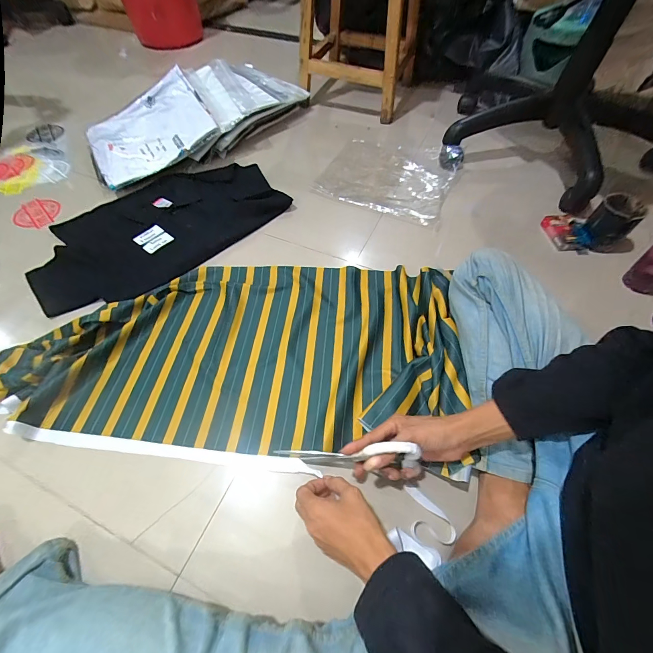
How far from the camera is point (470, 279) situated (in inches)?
21.54

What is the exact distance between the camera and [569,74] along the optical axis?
0.808 meters

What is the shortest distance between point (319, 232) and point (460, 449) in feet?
1.757

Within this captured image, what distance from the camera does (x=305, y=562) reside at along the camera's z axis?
1.366 feet

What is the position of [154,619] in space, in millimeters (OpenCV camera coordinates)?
(-182, 310, 336)

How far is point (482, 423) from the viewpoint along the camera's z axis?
1.318ft

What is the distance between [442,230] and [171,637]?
2.675 feet

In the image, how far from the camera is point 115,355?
56.9 centimetres

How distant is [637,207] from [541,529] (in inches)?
28.56

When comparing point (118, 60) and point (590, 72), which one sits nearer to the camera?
point (590, 72)

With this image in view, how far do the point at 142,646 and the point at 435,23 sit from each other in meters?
1.599

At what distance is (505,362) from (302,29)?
1037mm

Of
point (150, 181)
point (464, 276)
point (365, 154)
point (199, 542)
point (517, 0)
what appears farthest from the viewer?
point (517, 0)

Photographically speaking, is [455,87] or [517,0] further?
[517,0]

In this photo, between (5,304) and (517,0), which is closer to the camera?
(5,304)

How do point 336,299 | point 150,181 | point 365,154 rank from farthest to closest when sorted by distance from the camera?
point 365,154 → point 150,181 → point 336,299

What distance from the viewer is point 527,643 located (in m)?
0.293

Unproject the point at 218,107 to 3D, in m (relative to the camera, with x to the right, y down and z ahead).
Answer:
(-0.286, -0.582, 0.843)

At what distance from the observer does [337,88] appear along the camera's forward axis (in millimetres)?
1055

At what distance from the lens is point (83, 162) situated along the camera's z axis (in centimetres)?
87.4

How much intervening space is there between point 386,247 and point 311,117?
0.617m

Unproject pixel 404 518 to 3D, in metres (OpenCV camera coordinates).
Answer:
(0.107, 0.263, 0.436)

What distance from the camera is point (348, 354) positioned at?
582 millimetres
